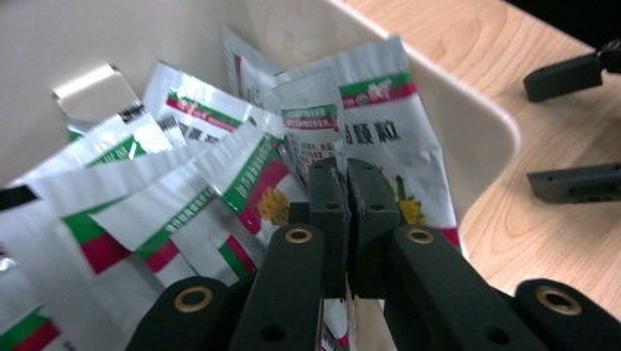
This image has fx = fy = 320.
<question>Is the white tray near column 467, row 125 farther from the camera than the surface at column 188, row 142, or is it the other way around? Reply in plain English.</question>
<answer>Comparing how far the white tray near column 467, row 125 and the surface at column 188, row 142 are from the camera, the farther is the surface at column 188, row 142.</answer>
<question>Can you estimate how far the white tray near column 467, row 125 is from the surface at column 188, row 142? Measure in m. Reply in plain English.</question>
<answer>The real-world distance between the surface at column 188, row 142 and the white tray near column 467, row 125 is approximately 0.104m.</answer>
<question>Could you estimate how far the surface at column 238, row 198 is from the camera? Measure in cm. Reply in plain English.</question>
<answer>From where the picture was taken, the surface at column 238, row 198 is about 8.8cm away.</answer>
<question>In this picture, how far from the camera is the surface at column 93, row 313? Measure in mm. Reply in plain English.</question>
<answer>In camera coordinates, the surface at column 93, row 313 has a depth of 63mm.</answer>
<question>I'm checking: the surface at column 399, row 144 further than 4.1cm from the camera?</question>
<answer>yes</answer>
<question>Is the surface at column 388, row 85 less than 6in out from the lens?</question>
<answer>yes</answer>
